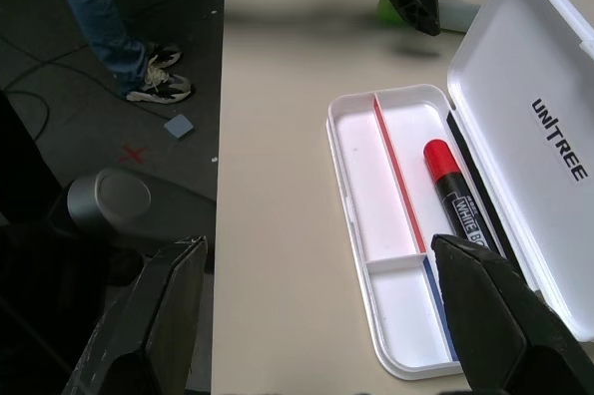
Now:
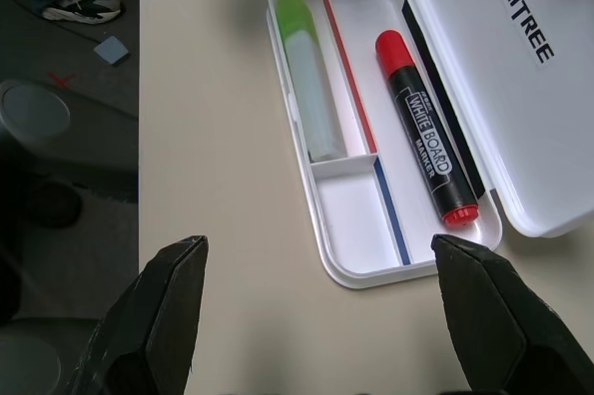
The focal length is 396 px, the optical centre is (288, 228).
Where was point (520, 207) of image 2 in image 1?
[566, 310]
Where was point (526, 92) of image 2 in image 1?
[565, 204]
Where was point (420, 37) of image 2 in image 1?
[465, 146]
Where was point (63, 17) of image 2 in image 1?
[142, 98]
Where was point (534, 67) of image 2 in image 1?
[570, 184]
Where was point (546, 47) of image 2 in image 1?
[580, 168]
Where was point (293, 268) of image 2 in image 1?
[348, 357]
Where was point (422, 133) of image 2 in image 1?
[469, 234]
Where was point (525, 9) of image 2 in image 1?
[558, 133]
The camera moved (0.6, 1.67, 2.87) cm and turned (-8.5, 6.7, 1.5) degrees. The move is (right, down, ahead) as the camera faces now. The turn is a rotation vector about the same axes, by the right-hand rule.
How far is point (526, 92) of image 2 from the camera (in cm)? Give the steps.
In image 1: (565, 204)
Lens distortion: small
Without the rotation = (565, 204) rotated by (8.5, -6.7, -1.5) degrees = (504, 141)
Shift in y = 141 - 92 = 49 px
Pixels from centre = 141 - 228 = -87 px
Depth = (focal length * move down - pixels from centre * move ahead) / shift = (396 * 1.67 - (-87) * 2.87) / 49 = (661.32 - (-249.69)) / 49 = 911.01 / 49 = 18.6 cm
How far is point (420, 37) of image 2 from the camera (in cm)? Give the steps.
In image 1: (465, 146)
Lens distortion: small
Without the rotation = (465, 146) rotated by (8.5, -6.7, -1.5) degrees = (415, 83)
Shift in y = 83 - 37 = 46 px
Pixels from centre = 83 - 228 = -145 px
Depth = (focal length * move down - pixels from centre * move ahead) / shift = (396 * 1.67 - (-145) * 2.87) / 46 = (661.32 - (-416.15)) / 46 = 1077.47 / 46 = 23.4 cm
